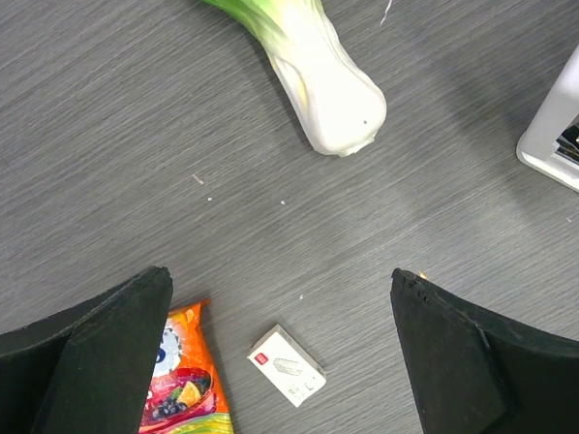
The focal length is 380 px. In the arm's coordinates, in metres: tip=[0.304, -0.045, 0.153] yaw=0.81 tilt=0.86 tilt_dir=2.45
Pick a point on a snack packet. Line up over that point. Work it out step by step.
Snack packet: pixel (185, 419)
Where the gripper would land: (296, 251)
Offset right in the image ≈ -0.080 m
Offset up in the image ≈ -0.122 m
Image right, in the arm's axes = (cos(yaw), sin(yaw)) = (cos(0.81), sin(0.81)) = (0.689, 0.724)
Image up, in the arm's axes = (-sin(yaw), cos(yaw)) = (-0.724, 0.689)
Move = offset right × image right + offset up × image up = -0.080 × (0.689, 0.724) + (-0.122) × (-0.724, 0.689) = (0.033, -0.142) m
Target = tip + move = (0.304, -0.045) + (0.033, -0.142) = (0.337, -0.187) m
Distance to move = √(0.033² + (-0.142)²) = 0.146 m
Lined up before moving (within 0.02 m)? 0.146 ≥ 0.02, so no
